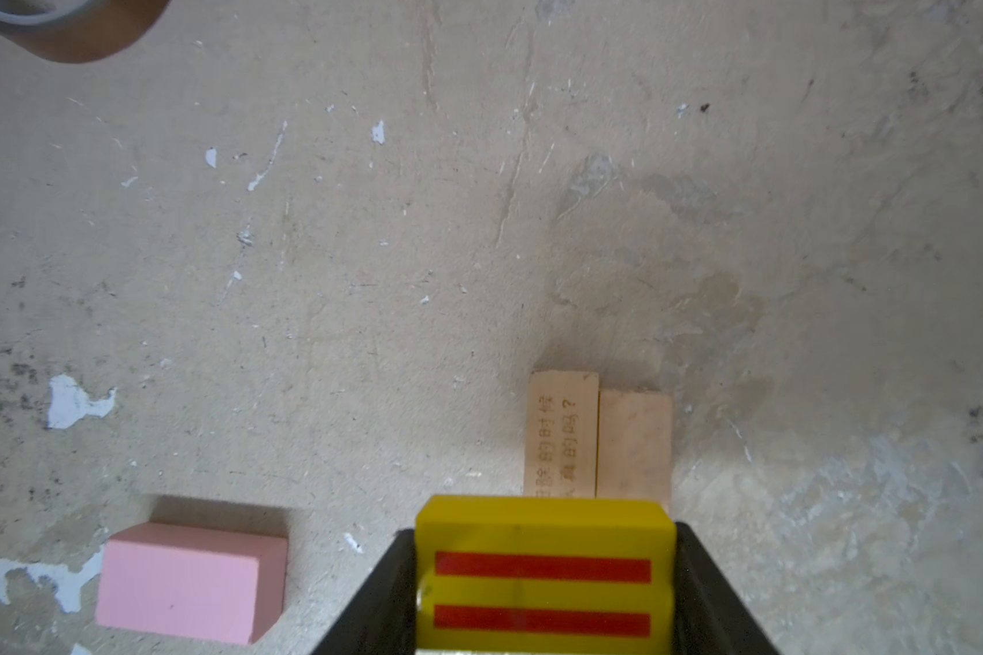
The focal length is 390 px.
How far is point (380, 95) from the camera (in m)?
0.158
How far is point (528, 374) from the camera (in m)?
0.150
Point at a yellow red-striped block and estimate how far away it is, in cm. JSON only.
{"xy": [541, 574], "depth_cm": 8.2}
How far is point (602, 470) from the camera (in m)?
0.132
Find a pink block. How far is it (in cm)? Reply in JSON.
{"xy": [186, 582], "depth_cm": 13.9}
